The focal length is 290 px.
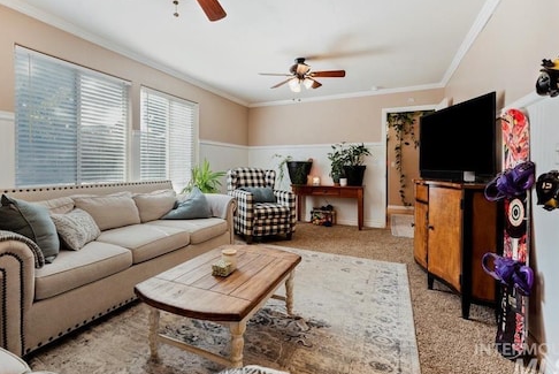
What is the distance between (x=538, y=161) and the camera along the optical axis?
1749 mm

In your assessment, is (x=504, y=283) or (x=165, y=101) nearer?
(x=504, y=283)

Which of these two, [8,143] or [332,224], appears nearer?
[8,143]

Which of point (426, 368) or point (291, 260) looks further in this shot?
point (291, 260)

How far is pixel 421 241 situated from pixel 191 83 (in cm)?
371

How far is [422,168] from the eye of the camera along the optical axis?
11.0 ft

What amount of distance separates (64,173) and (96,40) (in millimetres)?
1430

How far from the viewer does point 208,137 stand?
189 inches

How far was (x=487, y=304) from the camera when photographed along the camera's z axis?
7.29 ft

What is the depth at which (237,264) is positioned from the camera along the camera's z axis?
6.22 ft

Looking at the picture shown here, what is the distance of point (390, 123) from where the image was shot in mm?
7228

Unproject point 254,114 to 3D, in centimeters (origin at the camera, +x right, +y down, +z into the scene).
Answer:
(-57, -156, 601)

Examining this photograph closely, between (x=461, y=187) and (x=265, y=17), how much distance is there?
2095 millimetres

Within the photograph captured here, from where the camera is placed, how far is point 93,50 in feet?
9.09

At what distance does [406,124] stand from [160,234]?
652 centimetres

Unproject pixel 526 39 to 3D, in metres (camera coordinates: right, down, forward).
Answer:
(1.50, -0.92, 1.91)

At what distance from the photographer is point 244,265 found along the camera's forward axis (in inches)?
74.1

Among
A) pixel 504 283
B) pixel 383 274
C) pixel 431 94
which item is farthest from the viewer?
pixel 431 94

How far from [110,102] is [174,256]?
1976 mm

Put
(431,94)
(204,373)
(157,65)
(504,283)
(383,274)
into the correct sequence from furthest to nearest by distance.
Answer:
1. (431,94)
2. (157,65)
3. (383,274)
4. (504,283)
5. (204,373)

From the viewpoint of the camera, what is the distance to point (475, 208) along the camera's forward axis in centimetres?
220

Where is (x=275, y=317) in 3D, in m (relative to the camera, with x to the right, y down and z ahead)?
(-0.05, 0.89, 2.08)

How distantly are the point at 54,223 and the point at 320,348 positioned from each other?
1.94 metres
